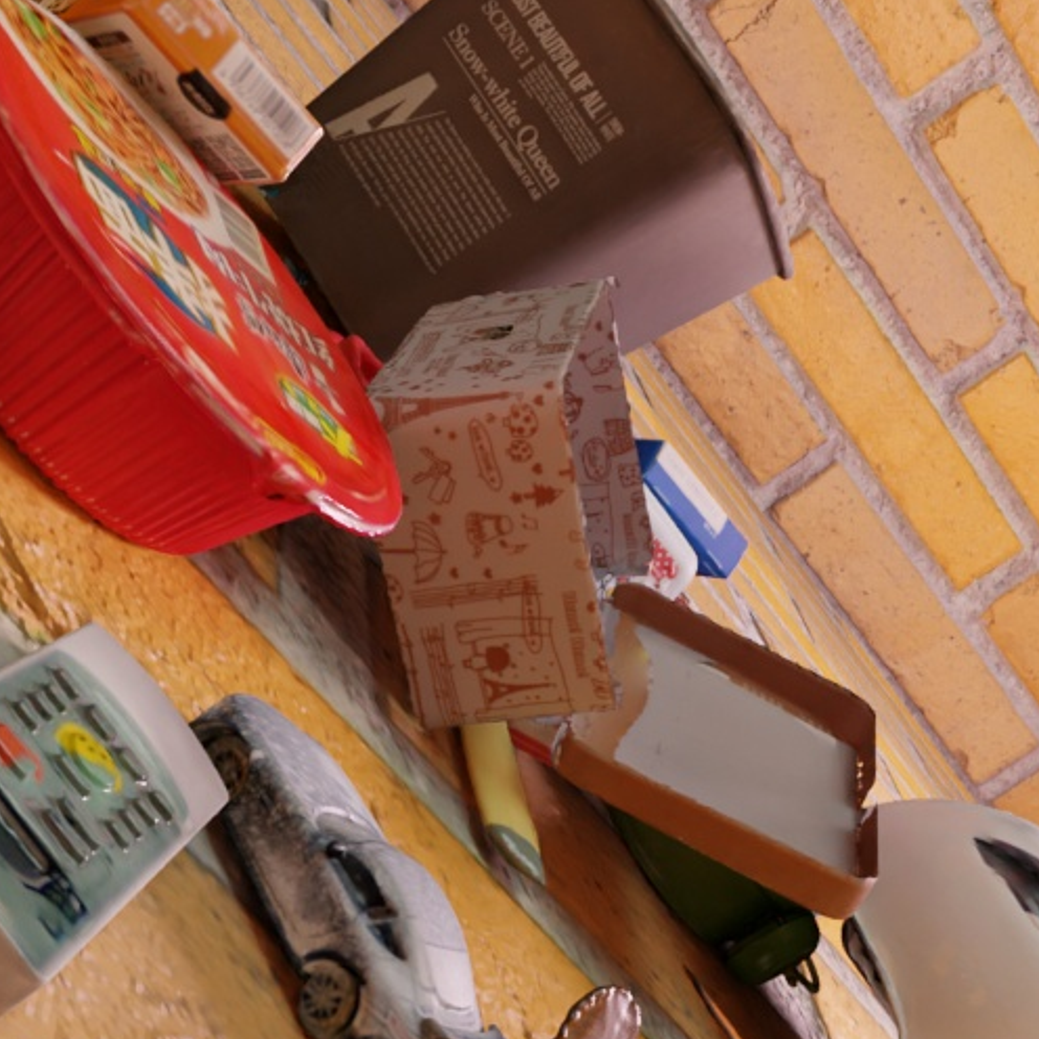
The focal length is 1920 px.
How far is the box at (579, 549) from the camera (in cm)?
76.3
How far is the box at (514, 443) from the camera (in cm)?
90.2
